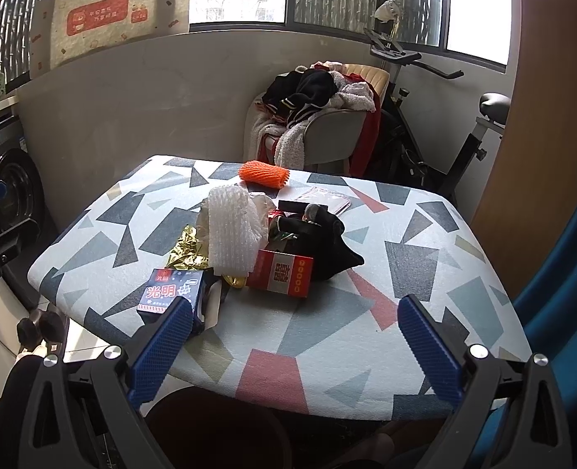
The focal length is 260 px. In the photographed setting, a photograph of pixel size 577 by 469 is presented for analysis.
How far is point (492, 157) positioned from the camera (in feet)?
2.853

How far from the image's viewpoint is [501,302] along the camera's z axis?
1.089 feet

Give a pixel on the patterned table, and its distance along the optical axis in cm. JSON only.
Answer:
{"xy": [337, 336], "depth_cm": 31.1}

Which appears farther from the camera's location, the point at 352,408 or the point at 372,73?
the point at 372,73

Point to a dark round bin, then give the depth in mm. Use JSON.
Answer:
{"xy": [217, 440], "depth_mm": 403}

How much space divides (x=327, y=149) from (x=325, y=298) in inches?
31.43

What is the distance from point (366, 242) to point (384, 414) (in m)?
0.309

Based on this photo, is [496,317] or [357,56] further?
[357,56]

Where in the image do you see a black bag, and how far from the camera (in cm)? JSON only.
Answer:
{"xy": [321, 240], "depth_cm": 37.9}

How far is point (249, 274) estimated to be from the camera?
33.8 centimetres

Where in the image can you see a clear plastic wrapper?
(327, 198)

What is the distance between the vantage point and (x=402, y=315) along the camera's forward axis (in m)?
0.108

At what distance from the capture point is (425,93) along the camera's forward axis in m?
1.158

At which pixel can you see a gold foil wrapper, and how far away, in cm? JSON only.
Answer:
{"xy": [188, 253], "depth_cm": 39.4}

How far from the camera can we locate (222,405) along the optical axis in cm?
39.3

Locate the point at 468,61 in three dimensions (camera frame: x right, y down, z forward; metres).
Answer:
(0.931, -0.895, 0.849)

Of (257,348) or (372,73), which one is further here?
(372,73)

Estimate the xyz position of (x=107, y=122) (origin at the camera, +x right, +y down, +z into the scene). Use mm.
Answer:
(-960, -578, 1000)

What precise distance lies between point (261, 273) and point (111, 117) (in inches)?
50.34

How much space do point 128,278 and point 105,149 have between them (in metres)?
1.156

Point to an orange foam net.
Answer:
[263,174]

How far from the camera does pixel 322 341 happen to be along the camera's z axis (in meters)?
0.304

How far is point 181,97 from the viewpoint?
110.3cm
